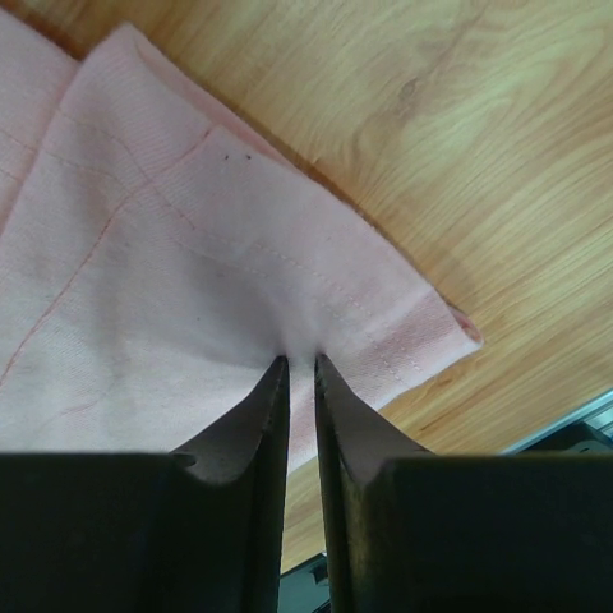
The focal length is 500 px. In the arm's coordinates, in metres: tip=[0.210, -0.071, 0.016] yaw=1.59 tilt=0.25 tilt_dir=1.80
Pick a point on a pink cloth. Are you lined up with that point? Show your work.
Pink cloth: at (116, 254)
Where the gripper would land: (300, 364)
Error right in the picture ≈ -0.040 m
Error up in the picture ≈ 0.052 m
Picture right, in the arm's axes = (cos(yaw), sin(yaw)) = (cos(1.59), sin(1.59)) = (-0.019, 1.000)
Picture up, in the arm's axes = (-sin(yaw), cos(yaw)) = (-1.000, -0.019)
Move = error right × picture right + error up × picture up = -0.040 × (-0.019, 1.000) + 0.052 × (-1.000, -0.019) = (-0.051, -0.041) m
New position = tip + move = (0.210, -0.071) + (-0.051, -0.041) = (0.159, -0.112) m
Distance to move = √((-0.051)² + (-0.041)²) = 0.065 m
Lined up (within 0.02 m)? 0.065 ≥ 0.02, so no
